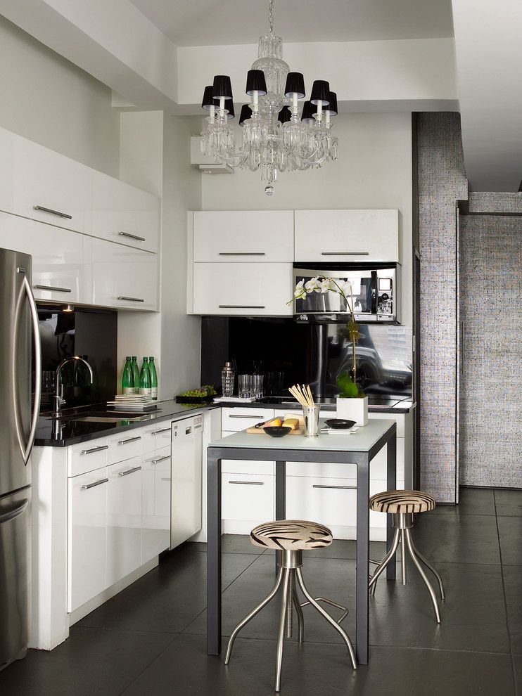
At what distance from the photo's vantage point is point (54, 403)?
457 cm

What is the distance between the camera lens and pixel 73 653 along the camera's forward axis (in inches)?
133

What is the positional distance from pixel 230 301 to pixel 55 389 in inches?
67.9

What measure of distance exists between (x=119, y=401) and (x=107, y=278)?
88cm

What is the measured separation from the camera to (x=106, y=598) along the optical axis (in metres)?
4.07

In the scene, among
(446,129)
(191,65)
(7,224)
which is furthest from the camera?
(446,129)

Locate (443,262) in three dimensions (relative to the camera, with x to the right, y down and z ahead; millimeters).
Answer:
(1549, -725, 6645)

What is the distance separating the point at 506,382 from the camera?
7.35 meters

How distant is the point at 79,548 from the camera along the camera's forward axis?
3590 mm

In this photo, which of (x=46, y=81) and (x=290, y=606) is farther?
(x=46, y=81)

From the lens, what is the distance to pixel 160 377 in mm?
5387

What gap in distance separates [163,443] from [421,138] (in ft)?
12.0

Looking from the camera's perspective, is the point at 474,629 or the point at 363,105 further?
the point at 363,105

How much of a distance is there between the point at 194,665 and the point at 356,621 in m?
0.71

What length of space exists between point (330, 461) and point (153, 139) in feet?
9.83

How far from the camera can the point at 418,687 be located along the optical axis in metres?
3.05

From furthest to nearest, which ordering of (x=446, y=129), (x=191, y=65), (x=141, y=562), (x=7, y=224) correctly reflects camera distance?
1. (x=446, y=129)
2. (x=191, y=65)
3. (x=141, y=562)
4. (x=7, y=224)

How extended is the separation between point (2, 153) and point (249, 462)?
2.78 metres

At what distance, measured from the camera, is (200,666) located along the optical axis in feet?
10.6

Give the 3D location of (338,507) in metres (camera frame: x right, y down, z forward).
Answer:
(0.52, 1.08, 5.28)

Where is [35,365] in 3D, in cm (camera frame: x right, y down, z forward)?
(-97, 7, 338)

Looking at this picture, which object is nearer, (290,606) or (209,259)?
(290,606)

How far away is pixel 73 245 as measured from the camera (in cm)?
413
